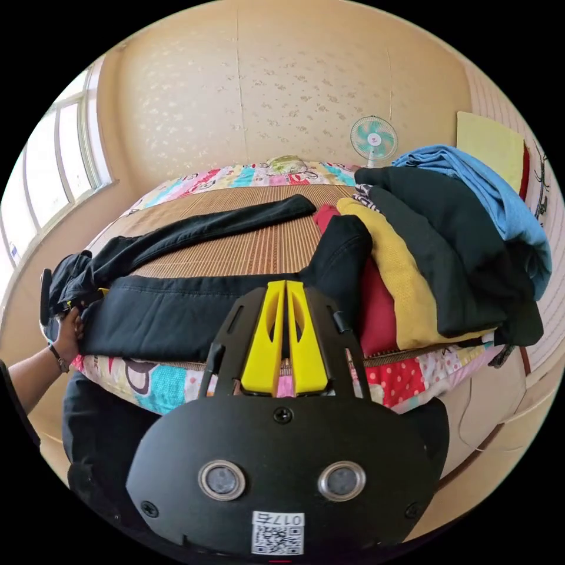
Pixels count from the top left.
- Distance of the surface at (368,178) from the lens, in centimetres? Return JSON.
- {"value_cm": 27.3}
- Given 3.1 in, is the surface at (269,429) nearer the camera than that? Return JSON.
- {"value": true}
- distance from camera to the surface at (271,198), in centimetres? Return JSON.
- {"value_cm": 63.1}
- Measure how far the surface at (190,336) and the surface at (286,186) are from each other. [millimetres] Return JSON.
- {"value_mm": 798}
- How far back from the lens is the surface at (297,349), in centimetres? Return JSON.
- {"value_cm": 7.3}
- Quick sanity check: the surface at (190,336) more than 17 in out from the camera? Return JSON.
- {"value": false}
